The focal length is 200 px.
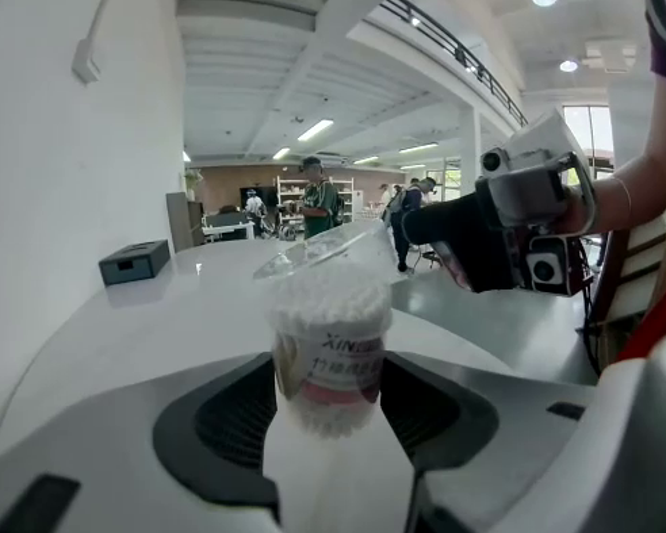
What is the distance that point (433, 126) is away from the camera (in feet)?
10.89

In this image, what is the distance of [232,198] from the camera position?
160.28 inches

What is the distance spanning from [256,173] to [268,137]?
0.85 m

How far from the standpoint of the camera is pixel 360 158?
4.21m

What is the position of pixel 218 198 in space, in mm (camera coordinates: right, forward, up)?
(-2522, 3994, 1495)

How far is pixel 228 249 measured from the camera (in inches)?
28.81

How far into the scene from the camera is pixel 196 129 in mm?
2764

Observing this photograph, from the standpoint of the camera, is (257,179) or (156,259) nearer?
(156,259)

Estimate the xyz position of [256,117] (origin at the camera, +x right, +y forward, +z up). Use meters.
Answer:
(-1.268, 2.789, 2.492)

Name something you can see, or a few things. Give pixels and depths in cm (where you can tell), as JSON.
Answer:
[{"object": "cotton swab container", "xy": [330, 363], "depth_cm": 6.7}, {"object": "lid", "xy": [318, 255]}]

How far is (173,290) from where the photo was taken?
14.90 inches

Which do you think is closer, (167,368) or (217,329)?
(167,368)

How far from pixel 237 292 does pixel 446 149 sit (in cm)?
540.8

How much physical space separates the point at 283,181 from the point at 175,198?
11.189 feet

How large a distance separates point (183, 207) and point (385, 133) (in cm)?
412.6

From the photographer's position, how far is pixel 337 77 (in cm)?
198.6

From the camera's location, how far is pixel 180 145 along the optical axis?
1451 mm

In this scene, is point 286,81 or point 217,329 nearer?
point 217,329
